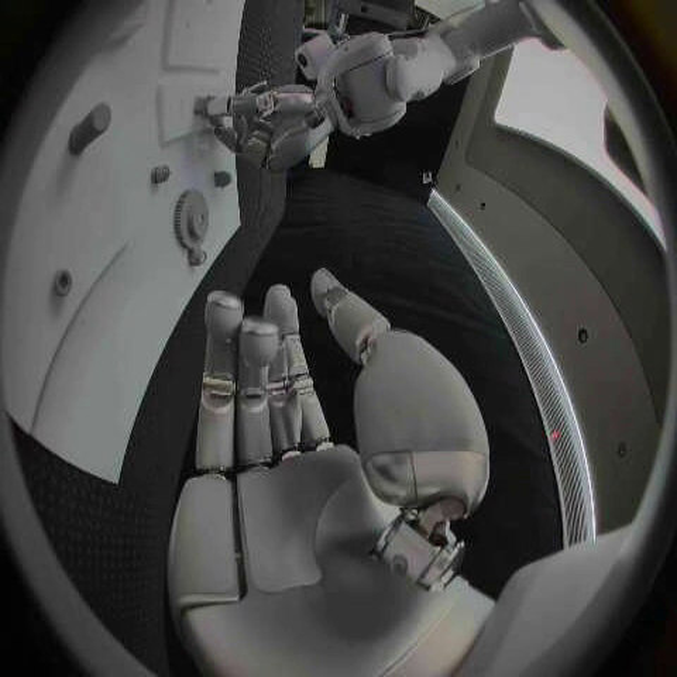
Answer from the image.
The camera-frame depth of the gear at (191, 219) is seventeen centimetres.
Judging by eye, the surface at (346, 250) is one hundred thirty-three centimetres from the camera.
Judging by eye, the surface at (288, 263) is one hundred eighteen centimetres from the camera.
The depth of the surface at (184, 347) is twenty-two centimetres.
